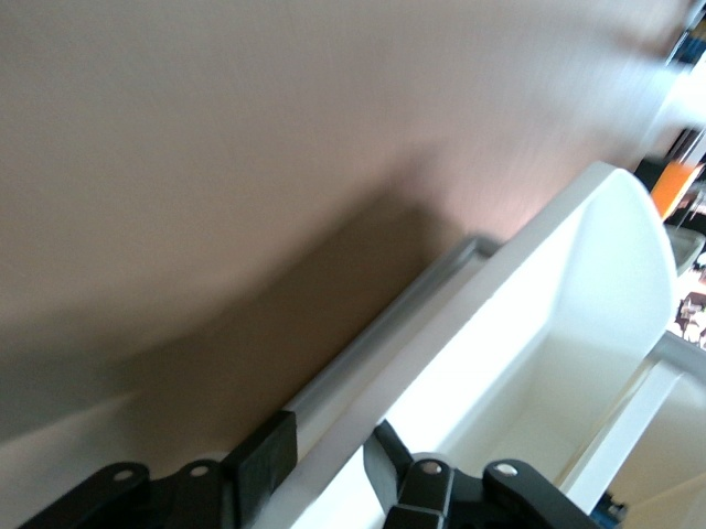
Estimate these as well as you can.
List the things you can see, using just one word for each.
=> Gripper, bins, table
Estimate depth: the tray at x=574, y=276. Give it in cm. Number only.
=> 27.0
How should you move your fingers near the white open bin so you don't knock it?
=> Slowly, clear of its walls
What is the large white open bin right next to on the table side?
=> It is next to a grey rim that runs along the smooth tabletop.
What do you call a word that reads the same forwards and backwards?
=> A palindrome
